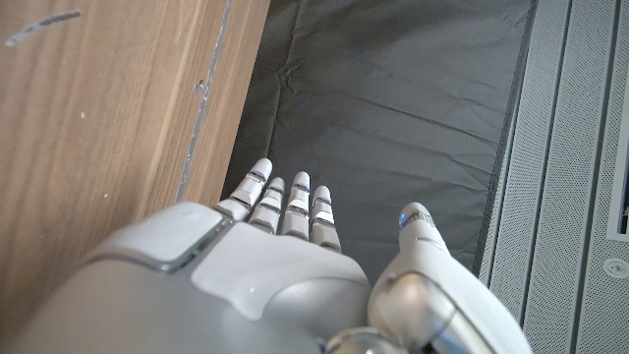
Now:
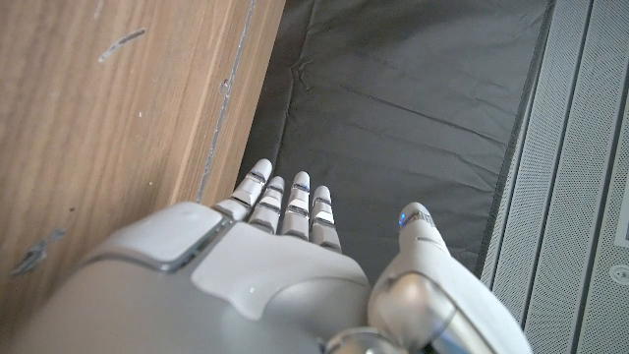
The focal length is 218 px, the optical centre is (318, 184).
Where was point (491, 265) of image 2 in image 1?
[488, 264]
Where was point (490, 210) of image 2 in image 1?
[485, 210]
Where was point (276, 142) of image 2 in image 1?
[265, 147]
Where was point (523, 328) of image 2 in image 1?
[522, 326]
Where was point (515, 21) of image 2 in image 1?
[499, 21]
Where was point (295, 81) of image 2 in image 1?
[282, 84]
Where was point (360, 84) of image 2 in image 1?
[348, 86]
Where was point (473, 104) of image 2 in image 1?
[462, 104]
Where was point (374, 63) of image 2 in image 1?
[362, 65]
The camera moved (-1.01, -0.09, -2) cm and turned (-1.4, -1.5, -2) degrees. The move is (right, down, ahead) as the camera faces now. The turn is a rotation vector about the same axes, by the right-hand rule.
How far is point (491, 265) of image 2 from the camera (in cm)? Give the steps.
In image 1: (488, 264)
Lens distortion: small, but non-square pixels can throw off triangulation
Depth by eye: about 130.1 cm
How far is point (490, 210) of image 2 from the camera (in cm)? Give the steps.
In image 1: (485, 210)
Lens distortion: small
Corrected for the turn = (485, 210) rotated by (1.4, 1.5, 2) degrees = (493, 211)
Disparity in x = 493 - 490 = 3 px, too small to triangulate
Depth by eye: about 75.1 cm
